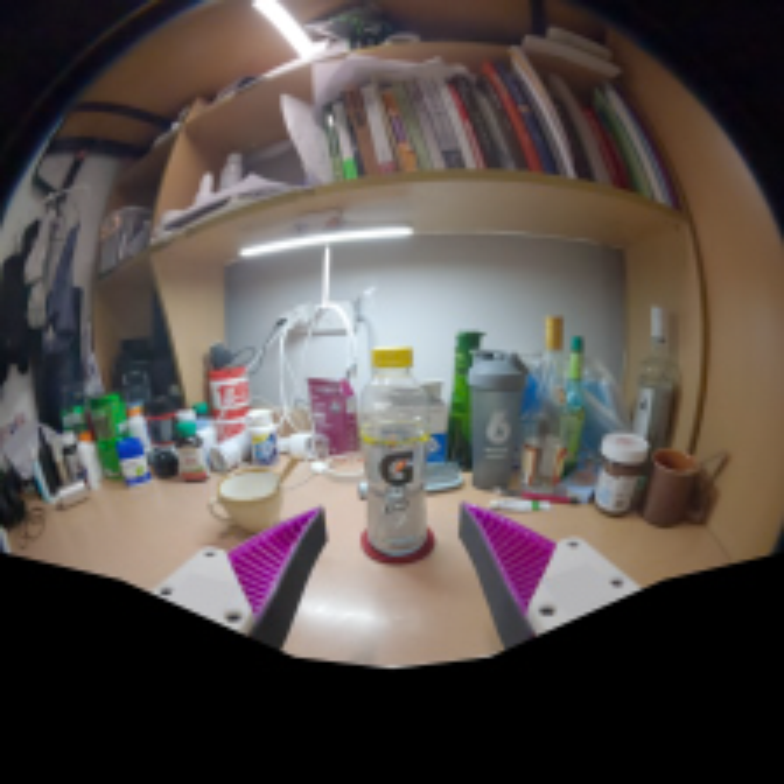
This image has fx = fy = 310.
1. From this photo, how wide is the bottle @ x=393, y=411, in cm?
5.8 cm
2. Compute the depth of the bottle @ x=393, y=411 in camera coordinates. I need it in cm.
26.3 cm
